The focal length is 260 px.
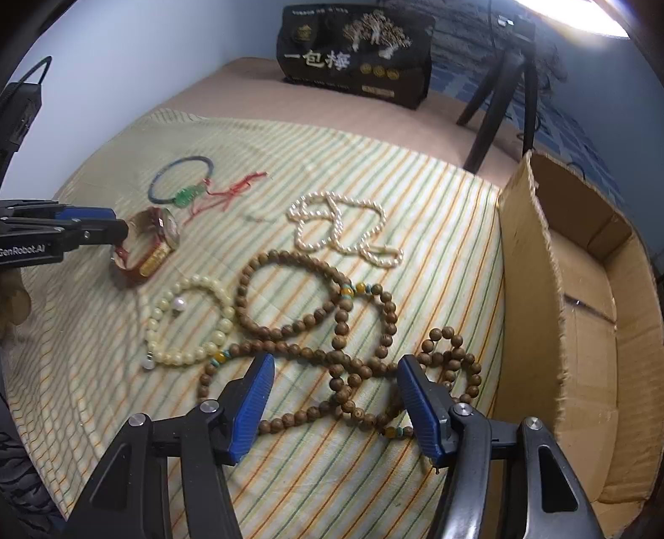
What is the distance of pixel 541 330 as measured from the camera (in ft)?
0.277

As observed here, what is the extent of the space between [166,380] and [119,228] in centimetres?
11.7

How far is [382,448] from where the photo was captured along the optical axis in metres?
0.103

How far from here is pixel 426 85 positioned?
0.960 feet

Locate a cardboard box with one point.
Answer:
(592, 316)

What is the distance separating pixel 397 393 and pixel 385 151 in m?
0.206

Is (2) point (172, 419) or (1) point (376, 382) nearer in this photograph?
(2) point (172, 419)

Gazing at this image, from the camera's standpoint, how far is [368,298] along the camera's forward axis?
0.145 meters

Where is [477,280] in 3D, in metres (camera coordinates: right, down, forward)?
(0.096, 0.006, 0.153)

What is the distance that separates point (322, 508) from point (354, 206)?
7.47 inches

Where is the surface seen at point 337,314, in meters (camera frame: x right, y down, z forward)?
(0.003, 0.024, 0.136)

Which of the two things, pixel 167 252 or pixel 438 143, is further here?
pixel 438 143

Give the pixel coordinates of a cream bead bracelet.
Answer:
(187, 320)

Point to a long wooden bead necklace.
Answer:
(330, 329)

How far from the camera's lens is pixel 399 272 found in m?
0.155

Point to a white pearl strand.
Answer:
[343,228]

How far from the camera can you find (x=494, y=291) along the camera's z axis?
0.486ft

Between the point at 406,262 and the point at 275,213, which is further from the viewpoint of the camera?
the point at 275,213

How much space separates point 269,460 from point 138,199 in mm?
250

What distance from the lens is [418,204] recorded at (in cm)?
18.8

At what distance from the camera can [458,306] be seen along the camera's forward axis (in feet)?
0.469
